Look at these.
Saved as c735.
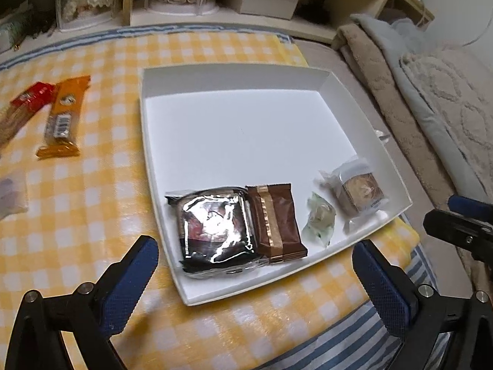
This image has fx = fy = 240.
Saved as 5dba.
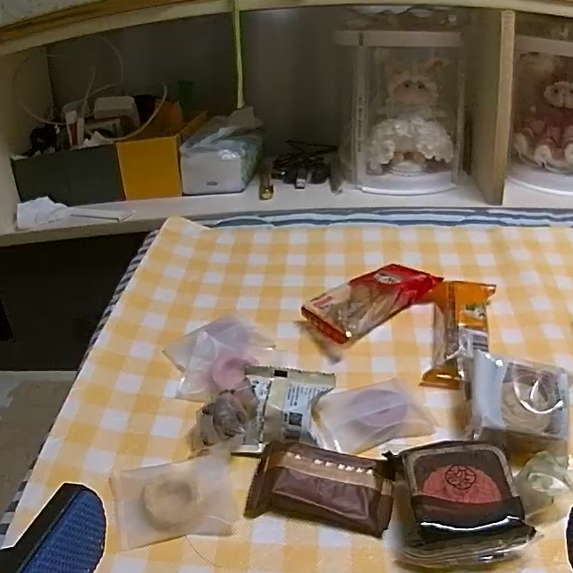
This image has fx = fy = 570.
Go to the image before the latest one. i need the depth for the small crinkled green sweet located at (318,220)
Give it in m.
Around 0.251 m
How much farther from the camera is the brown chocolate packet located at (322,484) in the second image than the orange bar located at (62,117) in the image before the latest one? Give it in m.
0.133 m
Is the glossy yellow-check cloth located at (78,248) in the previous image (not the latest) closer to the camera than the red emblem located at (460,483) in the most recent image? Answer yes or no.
Yes
